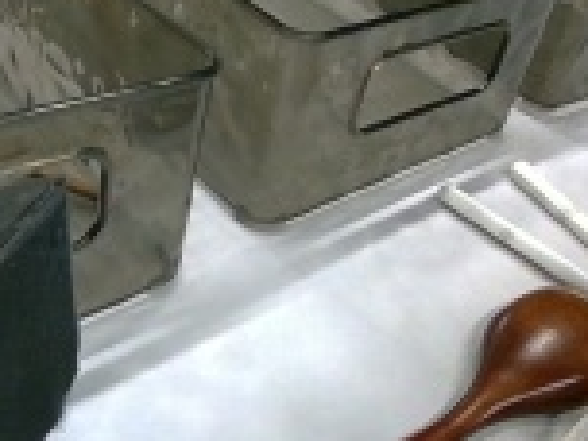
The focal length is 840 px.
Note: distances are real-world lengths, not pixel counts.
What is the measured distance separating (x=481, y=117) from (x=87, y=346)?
0.631ft

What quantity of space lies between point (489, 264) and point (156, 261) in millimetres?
121

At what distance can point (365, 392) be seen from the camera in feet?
0.796

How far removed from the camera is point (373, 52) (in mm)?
263

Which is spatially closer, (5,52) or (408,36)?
(408,36)

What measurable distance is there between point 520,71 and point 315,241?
0.403 feet

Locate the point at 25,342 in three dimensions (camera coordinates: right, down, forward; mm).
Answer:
(-24, 11, 78)

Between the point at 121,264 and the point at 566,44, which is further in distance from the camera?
the point at 566,44

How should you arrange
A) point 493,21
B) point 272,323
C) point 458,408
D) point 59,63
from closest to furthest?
point 458,408, point 272,323, point 59,63, point 493,21

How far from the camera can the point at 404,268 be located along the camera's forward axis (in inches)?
11.35

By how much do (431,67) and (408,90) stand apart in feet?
0.076

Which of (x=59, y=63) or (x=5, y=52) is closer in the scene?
(x=59, y=63)

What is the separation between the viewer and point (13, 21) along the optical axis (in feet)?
0.967

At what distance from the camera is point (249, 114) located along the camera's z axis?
0.266 m

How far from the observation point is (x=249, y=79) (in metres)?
0.259

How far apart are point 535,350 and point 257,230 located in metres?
0.099

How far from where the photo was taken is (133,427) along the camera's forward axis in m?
0.219

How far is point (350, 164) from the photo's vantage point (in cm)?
29.9

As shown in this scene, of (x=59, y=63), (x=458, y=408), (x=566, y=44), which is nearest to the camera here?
(x=458, y=408)

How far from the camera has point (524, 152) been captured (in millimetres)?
365

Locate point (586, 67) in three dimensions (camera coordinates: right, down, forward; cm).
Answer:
(13.8, -7.2, 38.7)

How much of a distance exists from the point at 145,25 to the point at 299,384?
11.1 cm

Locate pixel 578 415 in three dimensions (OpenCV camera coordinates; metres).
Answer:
(0.085, 0.058, 0.251)
